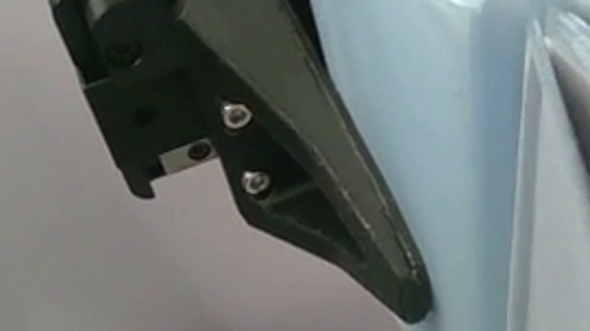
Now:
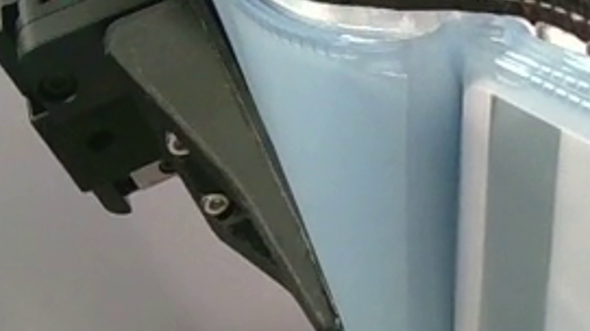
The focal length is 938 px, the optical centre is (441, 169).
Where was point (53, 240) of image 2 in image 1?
[67, 227]
